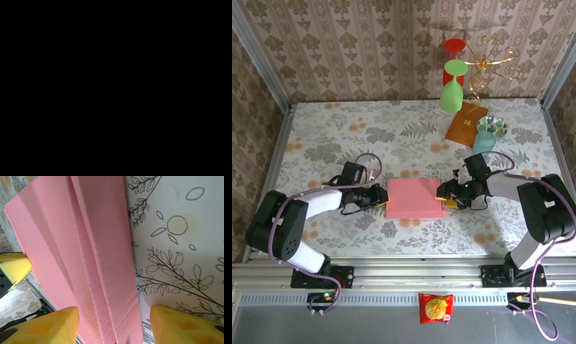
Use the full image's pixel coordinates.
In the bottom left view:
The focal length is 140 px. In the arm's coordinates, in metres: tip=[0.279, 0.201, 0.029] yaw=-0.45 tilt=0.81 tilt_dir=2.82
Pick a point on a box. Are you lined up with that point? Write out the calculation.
Box: pixel (87, 246)
Spot straight below the gripper: (114, 312)
Error right in the picture ≈ -0.006 m
Error up in the picture ≈ 0.050 m
Picture right, in the arm's axes = (cos(yaw), sin(yaw)) = (cos(-0.45), sin(-0.45)) = (0.900, -0.435)
Picture up, in the arm's axes = (-sin(yaw), cos(yaw)) = (0.435, 0.900)
Move = error right × picture right + error up × picture up = -0.006 × (0.900, -0.435) + 0.050 × (0.435, 0.900) = (0.016, 0.048) m
Goal = tip + move = (0.279, 0.201) + (0.016, 0.048) = (0.295, 0.249) m
Length of the move = √(0.016² + 0.048²) = 0.051 m
Lined up (within 0.02 m)? 0.051 ≥ 0.02, so no
